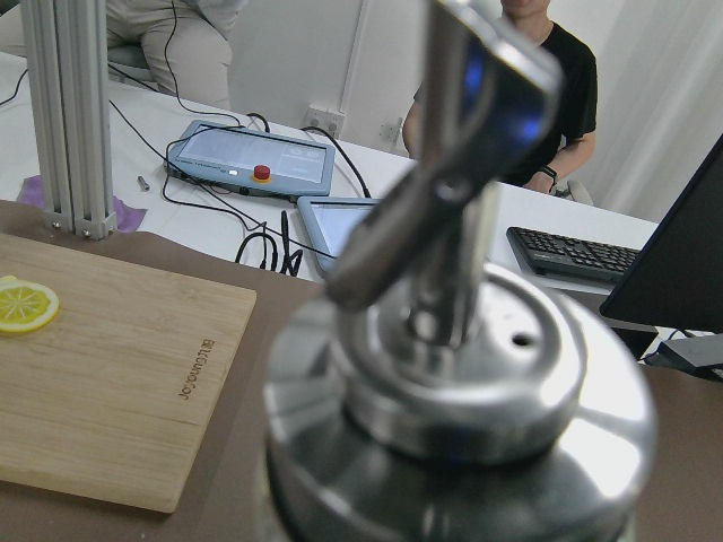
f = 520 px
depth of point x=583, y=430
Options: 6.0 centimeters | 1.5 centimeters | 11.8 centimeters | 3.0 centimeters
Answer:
11.8 centimeters
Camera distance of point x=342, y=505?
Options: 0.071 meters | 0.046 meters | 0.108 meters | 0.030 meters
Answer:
0.108 meters
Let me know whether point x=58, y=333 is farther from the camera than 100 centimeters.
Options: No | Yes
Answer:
No
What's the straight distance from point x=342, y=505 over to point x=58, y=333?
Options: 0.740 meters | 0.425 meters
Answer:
0.425 meters
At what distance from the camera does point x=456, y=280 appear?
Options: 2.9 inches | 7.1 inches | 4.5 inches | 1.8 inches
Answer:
4.5 inches
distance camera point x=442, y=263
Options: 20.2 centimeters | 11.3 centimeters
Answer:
11.3 centimeters
